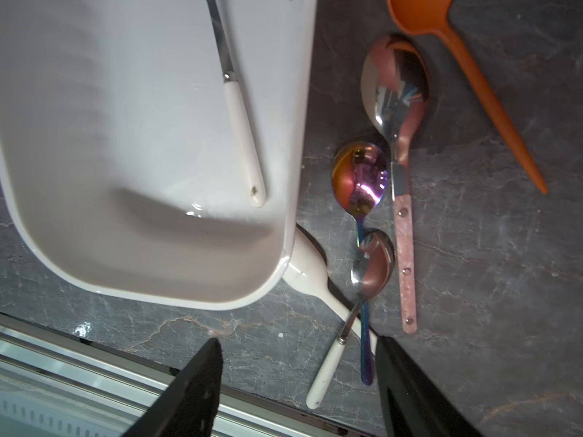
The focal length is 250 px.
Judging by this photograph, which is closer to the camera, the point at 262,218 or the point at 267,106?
the point at 267,106

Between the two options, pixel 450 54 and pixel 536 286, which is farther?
pixel 536 286

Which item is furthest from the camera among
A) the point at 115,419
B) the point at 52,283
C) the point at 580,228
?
the point at 115,419

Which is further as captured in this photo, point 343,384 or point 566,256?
point 343,384

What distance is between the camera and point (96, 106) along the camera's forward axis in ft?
0.608

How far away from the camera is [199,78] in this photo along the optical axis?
17.1 cm

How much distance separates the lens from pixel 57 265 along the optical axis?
0.500ft

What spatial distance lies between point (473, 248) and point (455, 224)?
25 mm

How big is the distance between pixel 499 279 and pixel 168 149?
0.923ft

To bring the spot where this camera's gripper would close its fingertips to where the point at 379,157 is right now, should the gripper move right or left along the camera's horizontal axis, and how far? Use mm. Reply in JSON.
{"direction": "right", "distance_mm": 55}

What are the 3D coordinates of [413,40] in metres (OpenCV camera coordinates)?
(0.080, -0.108, 0.156)

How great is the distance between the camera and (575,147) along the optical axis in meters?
0.163

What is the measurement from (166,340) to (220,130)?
201mm

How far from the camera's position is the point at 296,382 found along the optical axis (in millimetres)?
251

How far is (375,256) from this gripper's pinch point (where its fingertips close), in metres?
0.124

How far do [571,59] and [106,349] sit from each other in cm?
44.8

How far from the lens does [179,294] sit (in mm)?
155

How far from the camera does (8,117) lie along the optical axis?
0.149m

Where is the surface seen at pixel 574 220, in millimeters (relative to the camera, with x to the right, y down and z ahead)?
(213, 1, 177)

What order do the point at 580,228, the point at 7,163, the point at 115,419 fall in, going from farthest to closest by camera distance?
the point at 115,419 → the point at 580,228 → the point at 7,163

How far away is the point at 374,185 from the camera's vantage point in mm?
168

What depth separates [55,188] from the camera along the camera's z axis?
164mm

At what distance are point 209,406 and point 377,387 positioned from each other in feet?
0.707

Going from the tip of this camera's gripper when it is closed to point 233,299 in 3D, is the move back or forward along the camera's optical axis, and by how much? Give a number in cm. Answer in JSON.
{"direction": "forward", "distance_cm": 5.2}

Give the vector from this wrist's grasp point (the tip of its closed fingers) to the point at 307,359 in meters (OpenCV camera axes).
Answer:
(0.012, 0.079, 0.146)

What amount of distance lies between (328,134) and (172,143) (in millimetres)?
117

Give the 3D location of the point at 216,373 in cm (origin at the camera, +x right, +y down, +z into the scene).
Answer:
(-2.7, 5.4, 9.3)
